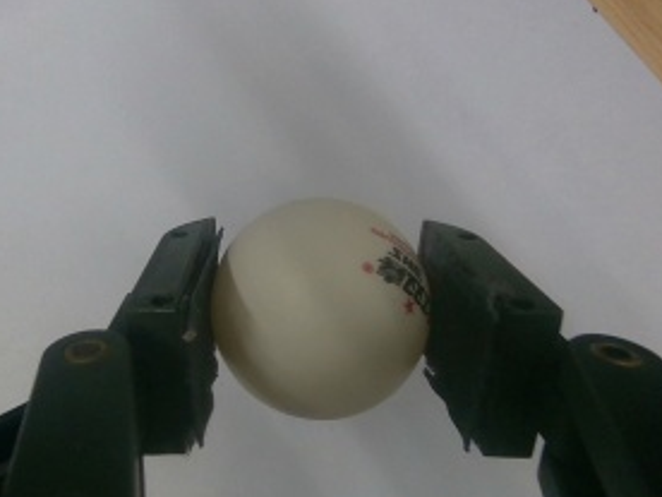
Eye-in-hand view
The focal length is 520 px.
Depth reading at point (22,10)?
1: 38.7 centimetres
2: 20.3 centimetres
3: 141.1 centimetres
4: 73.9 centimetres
2
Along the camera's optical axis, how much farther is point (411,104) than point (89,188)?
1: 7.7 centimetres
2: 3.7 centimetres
2
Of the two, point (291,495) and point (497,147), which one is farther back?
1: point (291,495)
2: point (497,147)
2
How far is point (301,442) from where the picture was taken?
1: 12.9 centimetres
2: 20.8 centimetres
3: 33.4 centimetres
2
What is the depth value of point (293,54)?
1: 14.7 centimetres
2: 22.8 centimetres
2
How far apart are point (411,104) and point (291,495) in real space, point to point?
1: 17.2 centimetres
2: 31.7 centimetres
1
